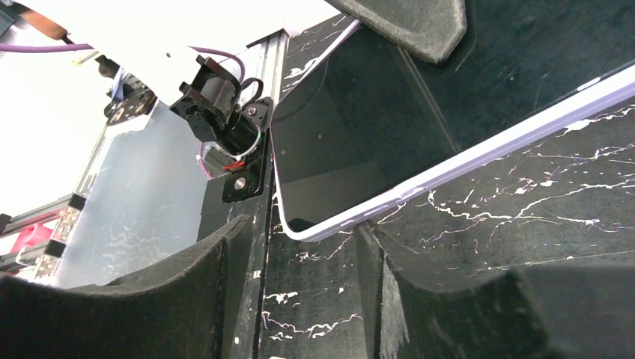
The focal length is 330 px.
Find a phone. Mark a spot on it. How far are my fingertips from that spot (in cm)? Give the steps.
Where the fingertips would meet: at (300, 221), depth ≈ 14.9 cm
Phone: at (391, 123), depth ≈ 10.9 cm
Forward = object depth − fingertip depth = 10.9 − 14.9 = -4.0 cm
Right of the fingertips ≈ 3.2 cm
Down from the fingertips ≈ -3.8 cm
Distance = √(forward² + right² + down²) = √((-4.0)² + 3.2² + (-3.8)²) = 6.4 cm
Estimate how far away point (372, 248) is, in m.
0.099
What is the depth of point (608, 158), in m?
0.279
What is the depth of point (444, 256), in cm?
30.2
